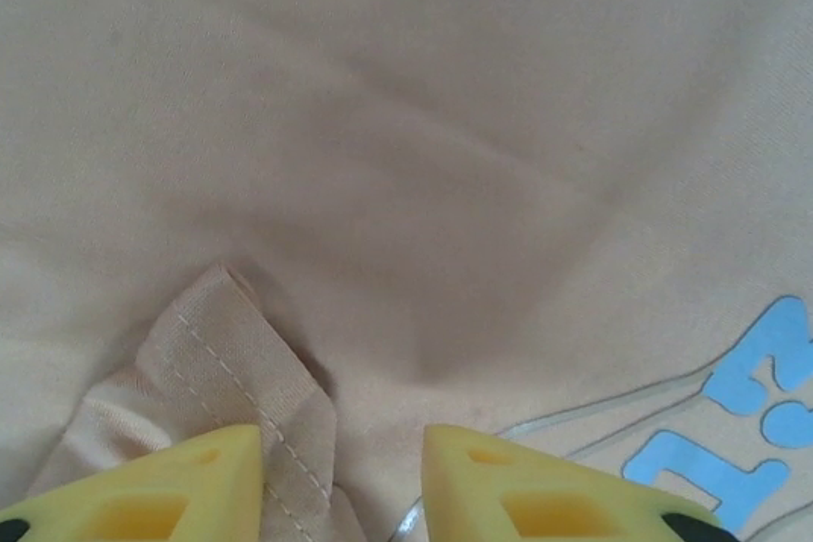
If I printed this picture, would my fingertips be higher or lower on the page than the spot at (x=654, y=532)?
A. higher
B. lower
A. higher

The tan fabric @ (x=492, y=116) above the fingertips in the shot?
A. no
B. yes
B. yes

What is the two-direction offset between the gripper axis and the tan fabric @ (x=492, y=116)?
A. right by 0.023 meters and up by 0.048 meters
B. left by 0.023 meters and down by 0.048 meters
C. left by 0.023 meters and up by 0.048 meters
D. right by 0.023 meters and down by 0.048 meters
A. right by 0.023 meters and up by 0.048 meters

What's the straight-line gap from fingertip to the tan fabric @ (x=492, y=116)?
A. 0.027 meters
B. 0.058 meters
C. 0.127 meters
B. 0.058 meters

